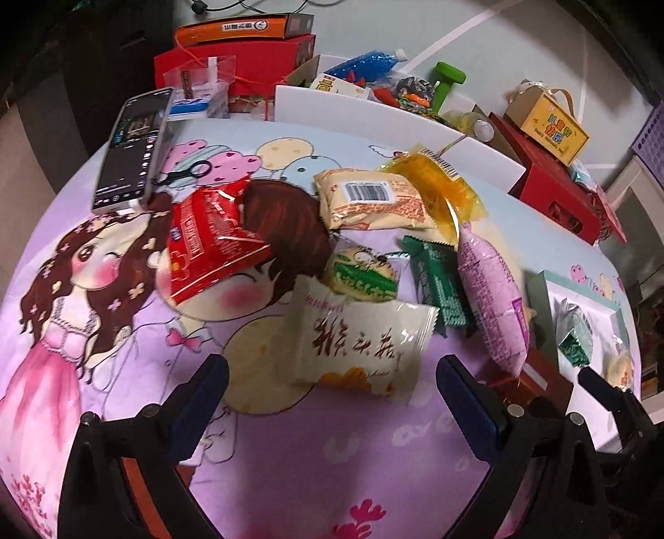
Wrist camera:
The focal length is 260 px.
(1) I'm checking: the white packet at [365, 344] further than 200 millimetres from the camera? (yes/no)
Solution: no
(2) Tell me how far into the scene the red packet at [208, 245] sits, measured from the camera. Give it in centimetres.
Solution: Somewhere near 13.8 centimetres.
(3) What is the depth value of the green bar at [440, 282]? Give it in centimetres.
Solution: Depth: 17.0 centimetres.
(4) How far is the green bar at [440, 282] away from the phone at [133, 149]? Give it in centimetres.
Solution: The distance is about 31.5 centimetres.
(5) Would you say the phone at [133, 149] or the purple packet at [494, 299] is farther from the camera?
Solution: The phone is more distant.
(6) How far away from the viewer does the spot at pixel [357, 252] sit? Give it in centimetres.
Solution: 17.5 centimetres, roughly.
